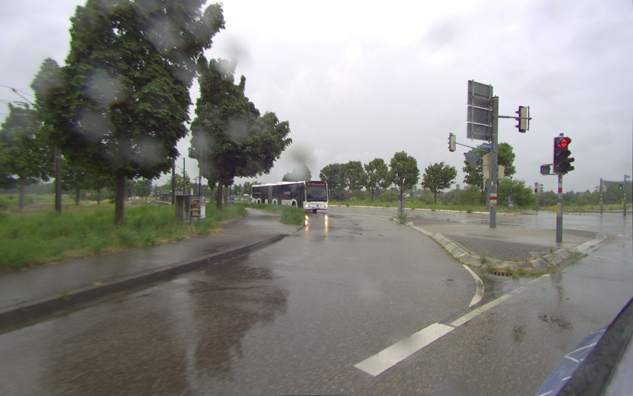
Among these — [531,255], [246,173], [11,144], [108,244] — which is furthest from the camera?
[11,144]

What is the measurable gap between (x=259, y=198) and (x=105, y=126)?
33809mm

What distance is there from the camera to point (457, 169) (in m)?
55.1

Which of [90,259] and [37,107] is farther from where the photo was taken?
[37,107]

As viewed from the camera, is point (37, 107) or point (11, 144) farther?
point (11, 144)

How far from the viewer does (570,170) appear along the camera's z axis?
10.8 metres

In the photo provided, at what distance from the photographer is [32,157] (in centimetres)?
2607

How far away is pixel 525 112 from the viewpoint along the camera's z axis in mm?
17175

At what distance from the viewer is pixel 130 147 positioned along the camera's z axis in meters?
10.1

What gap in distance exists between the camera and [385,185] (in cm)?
6912

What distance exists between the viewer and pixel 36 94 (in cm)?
924

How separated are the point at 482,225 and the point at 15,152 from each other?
32.5 meters

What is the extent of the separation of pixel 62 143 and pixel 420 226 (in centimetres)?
1425

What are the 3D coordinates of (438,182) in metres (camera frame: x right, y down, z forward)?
(20.84, -1.77, 53.99)

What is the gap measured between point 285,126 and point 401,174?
141 feet

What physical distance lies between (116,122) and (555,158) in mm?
13606

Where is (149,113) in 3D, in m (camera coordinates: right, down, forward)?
(-4.74, -2.28, 9.55)

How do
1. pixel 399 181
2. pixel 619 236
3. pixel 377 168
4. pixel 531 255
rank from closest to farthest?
pixel 531 255, pixel 619 236, pixel 399 181, pixel 377 168

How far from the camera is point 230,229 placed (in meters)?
12.6

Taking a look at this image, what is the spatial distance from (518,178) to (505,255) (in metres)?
53.4

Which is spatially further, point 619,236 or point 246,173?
point 246,173

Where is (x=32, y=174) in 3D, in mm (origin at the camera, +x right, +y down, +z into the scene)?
(-22555, -1527, 26368)

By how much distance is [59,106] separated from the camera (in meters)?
9.14
